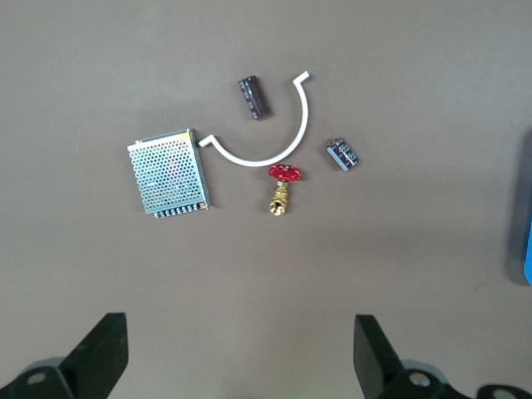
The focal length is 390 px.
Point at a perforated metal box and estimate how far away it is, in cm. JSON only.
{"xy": [167, 165], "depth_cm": 59.1}
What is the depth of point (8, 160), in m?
0.640
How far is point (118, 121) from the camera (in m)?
0.621
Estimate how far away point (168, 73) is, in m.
0.605
